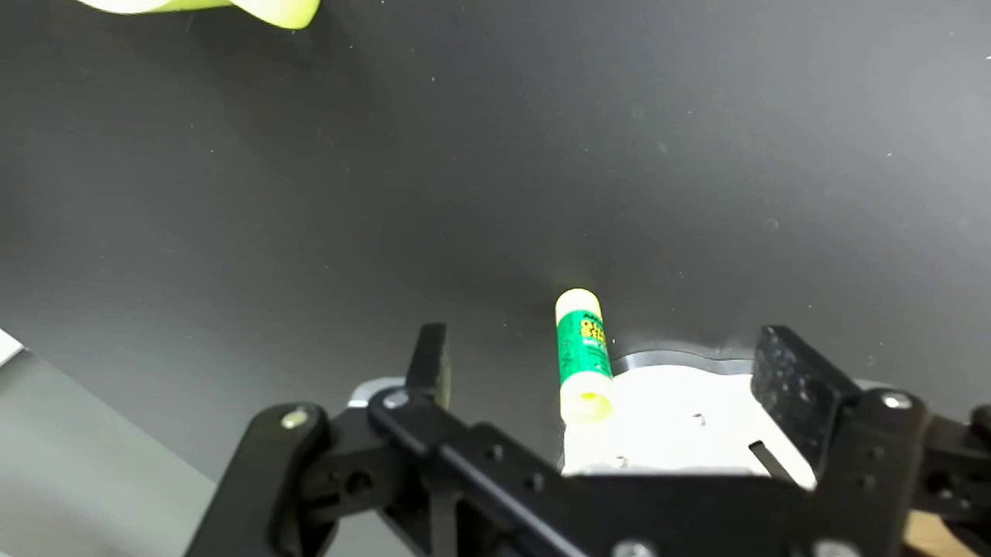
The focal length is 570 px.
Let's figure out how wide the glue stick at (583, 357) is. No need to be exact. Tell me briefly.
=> The estimated width of the glue stick at (583, 357) is 3 centimetres.
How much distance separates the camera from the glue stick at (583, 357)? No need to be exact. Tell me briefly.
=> In camera coordinates, the glue stick at (583, 357) has a depth of 32 centimetres.
